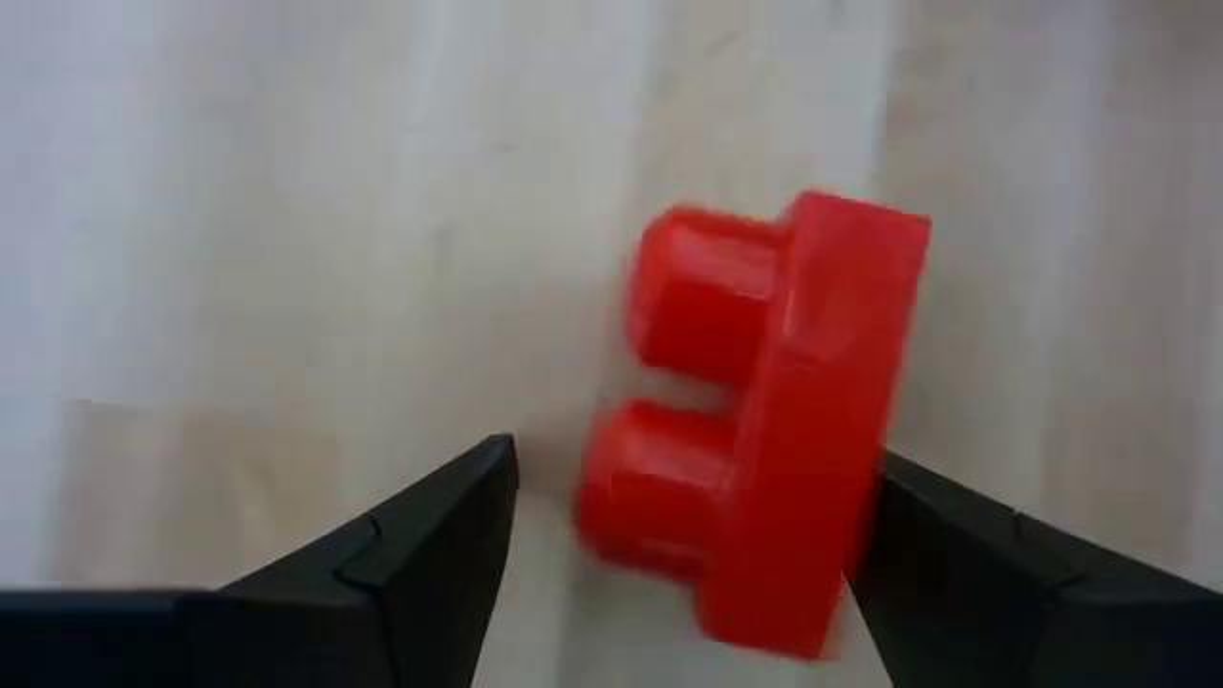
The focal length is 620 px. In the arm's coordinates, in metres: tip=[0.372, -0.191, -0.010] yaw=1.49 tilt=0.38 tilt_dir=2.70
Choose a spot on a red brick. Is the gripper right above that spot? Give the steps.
Red brick: pixel (776, 430)
Where the gripper would land: (674, 457)
Offset right in the picture ≈ 0.005 m
Offset up in the picture ≈ 0.009 m
Picture right, in the arm's axes = (cos(yaw), sin(yaw)) = (cos(1.49), sin(1.49)) = (0.081, 0.997)
Picture up, in the arm's axes = (-sin(yaw), cos(yaw)) = (-0.997, 0.081)
Move = offset right × picture right + offset up × picture up = 0.005 × (0.081, 0.997) + 0.009 × (-0.997, 0.081) = (-0.009, 0.006) m
Target = tip + move = (0.372, -0.191) + (-0.009, 0.006) = (0.363, -0.185) m
Length of the move = √((-0.009)² + 0.006²) = 0.011 m
Lined up (within 0.02 m)? 0.011 < 0.02, so yes
